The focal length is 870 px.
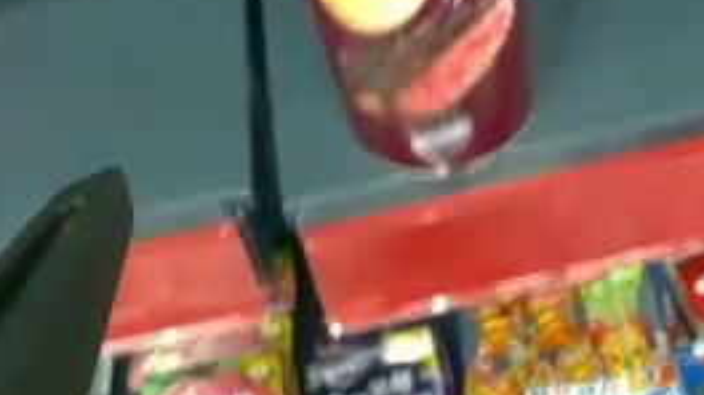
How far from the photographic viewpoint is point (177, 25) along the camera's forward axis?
360mm

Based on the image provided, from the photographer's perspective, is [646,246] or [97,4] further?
[97,4]

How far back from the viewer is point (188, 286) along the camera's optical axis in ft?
0.983

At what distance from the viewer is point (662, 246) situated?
281 mm

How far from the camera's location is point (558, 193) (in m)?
0.274

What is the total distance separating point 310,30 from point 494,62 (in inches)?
4.37

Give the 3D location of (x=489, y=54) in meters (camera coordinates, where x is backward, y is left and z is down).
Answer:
(-0.242, -0.038, -0.038)

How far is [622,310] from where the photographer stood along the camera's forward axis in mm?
632

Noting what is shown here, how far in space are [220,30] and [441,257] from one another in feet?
0.443

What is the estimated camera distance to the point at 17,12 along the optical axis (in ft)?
1.287

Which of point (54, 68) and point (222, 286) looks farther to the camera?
point (54, 68)

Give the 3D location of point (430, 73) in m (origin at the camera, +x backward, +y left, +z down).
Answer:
(-0.239, -0.021, -0.033)

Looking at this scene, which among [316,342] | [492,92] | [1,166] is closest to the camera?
[492,92]

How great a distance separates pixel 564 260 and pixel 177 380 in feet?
1.502

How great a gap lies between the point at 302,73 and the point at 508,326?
37.2cm

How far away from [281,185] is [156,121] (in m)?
0.064

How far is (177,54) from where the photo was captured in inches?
13.76

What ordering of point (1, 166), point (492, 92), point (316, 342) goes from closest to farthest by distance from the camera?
1. point (492, 92)
2. point (1, 166)
3. point (316, 342)

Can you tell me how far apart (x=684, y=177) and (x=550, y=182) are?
0.137ft

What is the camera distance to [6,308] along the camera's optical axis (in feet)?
0.322

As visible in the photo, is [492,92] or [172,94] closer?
[492,92]

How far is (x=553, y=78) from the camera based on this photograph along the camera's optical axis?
0.294m

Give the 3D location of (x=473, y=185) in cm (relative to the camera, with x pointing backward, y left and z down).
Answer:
(-27.6, -3.8, -0.3)
